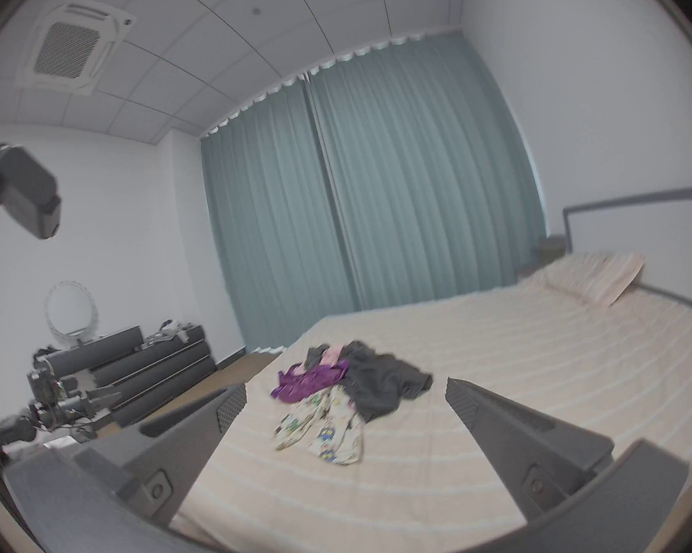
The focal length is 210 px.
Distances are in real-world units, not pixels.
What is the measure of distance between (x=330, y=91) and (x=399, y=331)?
220.3 centimetres

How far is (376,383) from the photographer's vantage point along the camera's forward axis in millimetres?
589

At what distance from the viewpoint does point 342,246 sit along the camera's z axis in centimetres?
186.6

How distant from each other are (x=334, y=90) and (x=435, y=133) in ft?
3.456

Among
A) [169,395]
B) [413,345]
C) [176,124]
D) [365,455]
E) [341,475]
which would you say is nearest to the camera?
[341,475]

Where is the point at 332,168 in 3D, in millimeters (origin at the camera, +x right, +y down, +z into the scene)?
(-120, -959, 1778)

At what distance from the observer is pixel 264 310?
2.241m

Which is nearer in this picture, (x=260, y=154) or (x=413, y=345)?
(x=413, y=345)

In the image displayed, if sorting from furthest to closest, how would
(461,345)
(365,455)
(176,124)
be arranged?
(176,124), (461,345), (365,455)

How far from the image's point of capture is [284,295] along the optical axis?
6.995 ft

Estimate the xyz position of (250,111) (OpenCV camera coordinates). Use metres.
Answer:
(-1.086, -1.905, 1.938)

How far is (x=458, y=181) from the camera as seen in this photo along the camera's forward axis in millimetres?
1516

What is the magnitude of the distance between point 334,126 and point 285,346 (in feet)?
7.491

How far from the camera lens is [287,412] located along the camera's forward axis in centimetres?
59.9

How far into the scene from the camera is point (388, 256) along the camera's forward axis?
1.766 m

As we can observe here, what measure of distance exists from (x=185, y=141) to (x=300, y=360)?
2.896m

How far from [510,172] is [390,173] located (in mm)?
1018

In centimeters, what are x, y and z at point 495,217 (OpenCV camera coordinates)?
(120.8, -47.9, 147.7)

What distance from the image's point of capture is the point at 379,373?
0.632 meters

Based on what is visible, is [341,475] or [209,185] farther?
[209,185]

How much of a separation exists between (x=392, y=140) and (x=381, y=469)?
201.8 centimetres

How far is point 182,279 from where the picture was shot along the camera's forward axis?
6.402 feet

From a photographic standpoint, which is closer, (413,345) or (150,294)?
(413,345)
